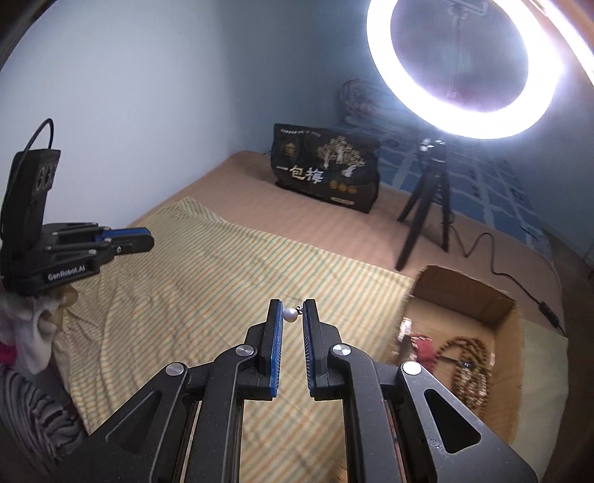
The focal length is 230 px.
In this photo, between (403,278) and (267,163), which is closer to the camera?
(403,278)

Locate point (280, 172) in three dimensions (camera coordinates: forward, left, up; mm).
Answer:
(487, 27, 165)

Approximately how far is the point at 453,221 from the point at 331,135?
0.32 m

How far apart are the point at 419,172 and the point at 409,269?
43.2 centimetres

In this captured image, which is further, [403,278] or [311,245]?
[311,245]

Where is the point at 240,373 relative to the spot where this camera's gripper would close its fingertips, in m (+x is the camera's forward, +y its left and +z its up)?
(-0.059, 0.019, -0.008)

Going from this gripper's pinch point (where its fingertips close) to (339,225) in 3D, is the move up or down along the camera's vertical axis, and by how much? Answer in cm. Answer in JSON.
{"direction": "up", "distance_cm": 7.5}

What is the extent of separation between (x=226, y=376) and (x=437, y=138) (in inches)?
13.42

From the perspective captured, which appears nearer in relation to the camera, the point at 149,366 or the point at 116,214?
the point at 149,366

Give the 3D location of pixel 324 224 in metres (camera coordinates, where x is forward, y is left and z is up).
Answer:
(0.410, -0.058, 0.040)

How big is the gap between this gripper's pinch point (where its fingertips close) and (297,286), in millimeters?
184

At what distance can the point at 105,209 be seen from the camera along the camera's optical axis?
0.39 meters

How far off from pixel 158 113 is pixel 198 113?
0.388ft

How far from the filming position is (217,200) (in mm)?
487

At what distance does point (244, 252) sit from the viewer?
36.5 cm

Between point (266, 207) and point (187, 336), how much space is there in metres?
0.29

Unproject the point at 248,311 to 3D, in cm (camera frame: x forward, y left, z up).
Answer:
(28.7, 5.8, -8.4)

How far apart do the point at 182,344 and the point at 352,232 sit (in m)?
0.32

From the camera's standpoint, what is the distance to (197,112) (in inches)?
19.01

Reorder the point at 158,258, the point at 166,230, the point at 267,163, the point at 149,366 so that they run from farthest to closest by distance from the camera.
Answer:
the point at 267,163 > the point at 166,230 > the point at 158,258 > the point at 149,366

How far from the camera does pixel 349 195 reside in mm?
424

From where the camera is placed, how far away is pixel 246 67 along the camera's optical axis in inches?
20.38

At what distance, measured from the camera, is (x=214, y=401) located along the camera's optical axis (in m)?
0.05

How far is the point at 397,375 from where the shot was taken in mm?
67

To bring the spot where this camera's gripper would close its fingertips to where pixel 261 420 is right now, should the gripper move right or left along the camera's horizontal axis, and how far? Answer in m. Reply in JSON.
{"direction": "left", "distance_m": 0.033}

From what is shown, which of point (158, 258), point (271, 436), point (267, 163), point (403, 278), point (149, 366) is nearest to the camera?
point (271, 436)

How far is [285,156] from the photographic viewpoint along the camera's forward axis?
0.46 metres
